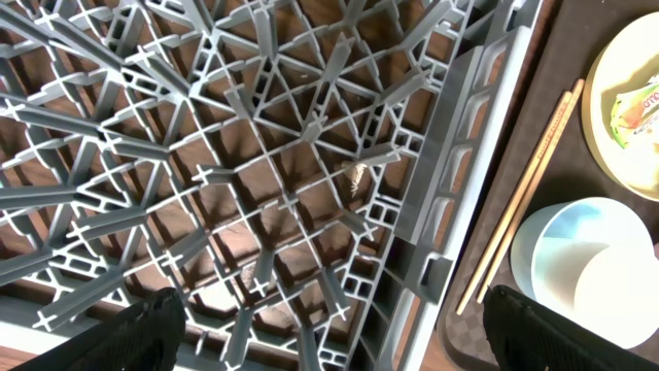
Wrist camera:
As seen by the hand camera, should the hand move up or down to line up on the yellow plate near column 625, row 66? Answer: up
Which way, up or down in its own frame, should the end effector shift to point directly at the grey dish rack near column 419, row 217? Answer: down
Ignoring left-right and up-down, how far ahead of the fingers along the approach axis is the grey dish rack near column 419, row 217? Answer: 15.2 cm
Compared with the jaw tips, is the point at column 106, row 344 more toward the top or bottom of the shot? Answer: bottom
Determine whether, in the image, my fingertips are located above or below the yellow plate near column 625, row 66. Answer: below
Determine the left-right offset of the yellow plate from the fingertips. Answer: right: 29.0 cm
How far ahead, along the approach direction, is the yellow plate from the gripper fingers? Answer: 27.6 cm
